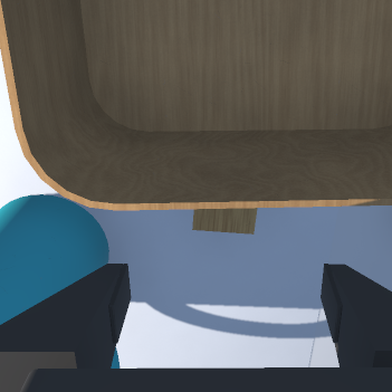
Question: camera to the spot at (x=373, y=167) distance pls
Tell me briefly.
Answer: Roughly 18.7 centimeters from the viewpoint.

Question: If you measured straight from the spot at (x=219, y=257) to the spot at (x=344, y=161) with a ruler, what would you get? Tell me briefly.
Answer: Around 10.7 centimeters.

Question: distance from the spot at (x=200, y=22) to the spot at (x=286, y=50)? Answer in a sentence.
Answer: It comes to 4.4 centimeters.

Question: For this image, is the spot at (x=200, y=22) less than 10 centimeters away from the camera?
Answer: Nope

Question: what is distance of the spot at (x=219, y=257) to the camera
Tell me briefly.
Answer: Looks like 27.5 centimeters.

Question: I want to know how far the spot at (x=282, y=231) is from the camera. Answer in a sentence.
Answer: Its depth is about 26.7 centimeters.

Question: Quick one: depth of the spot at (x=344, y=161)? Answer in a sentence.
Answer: The camera is 19.4 centimeters from the spot at (x=344, y=161).

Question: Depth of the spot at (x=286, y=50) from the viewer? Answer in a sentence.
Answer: I'd estimate 22.2 centimeters.

